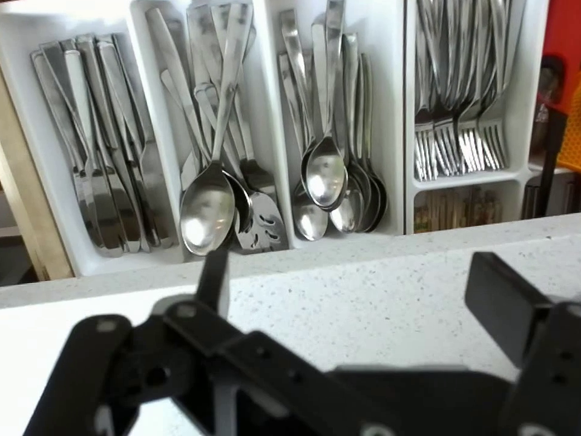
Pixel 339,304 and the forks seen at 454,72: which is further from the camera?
The forks seen at 454,72

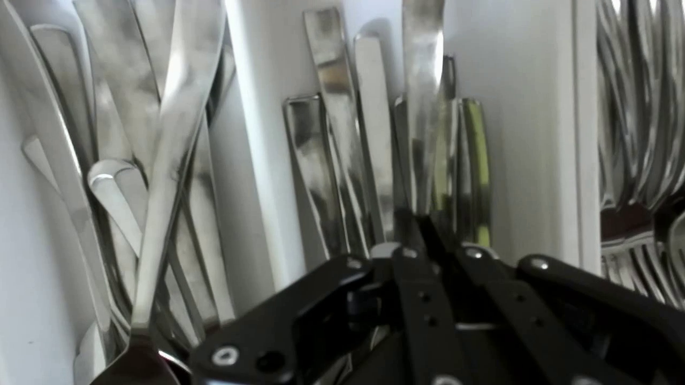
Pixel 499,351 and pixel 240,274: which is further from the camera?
Pixel 240,274

